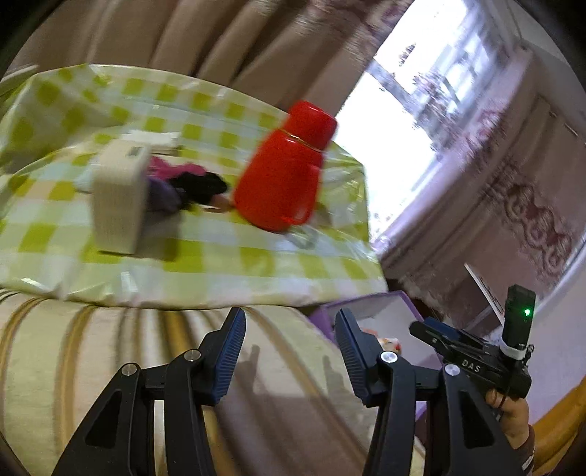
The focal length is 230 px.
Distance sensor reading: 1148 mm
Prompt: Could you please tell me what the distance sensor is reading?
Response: The distance sensor reads 1148 mm.

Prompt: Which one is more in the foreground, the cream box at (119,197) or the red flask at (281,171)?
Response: the cream box

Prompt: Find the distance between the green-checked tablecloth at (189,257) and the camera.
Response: 27.8 cm

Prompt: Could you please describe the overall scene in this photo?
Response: A covered table holds a red flask, a cream box-shaped object and some dark and purplish items. Brown curtains hang around a bright window, and a white container with a purple rim sits lower down on the right. Black gripper fingers reach in from the bottom, over a cushioned surface.

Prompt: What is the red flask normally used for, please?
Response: Holding drinks

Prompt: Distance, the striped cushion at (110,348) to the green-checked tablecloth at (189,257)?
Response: 17.9 cm

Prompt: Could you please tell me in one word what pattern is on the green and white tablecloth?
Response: Checked

